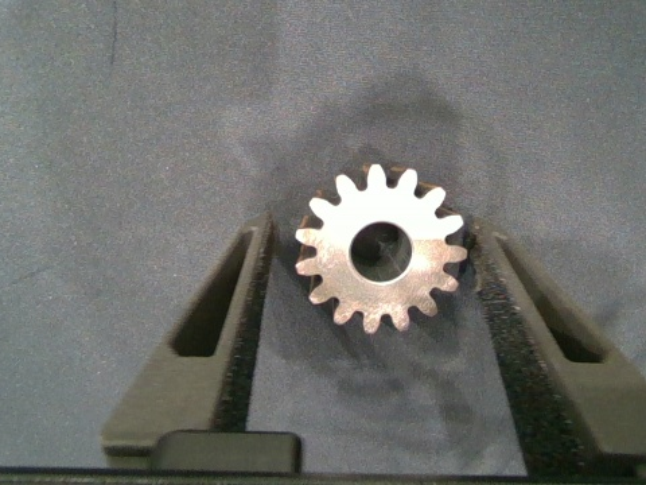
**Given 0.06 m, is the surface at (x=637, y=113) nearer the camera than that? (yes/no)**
No.

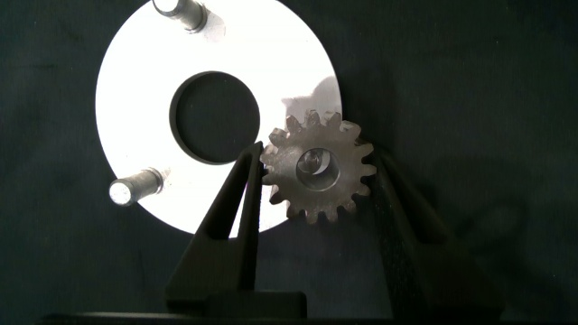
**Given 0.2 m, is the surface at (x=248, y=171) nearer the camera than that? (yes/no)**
Yes.

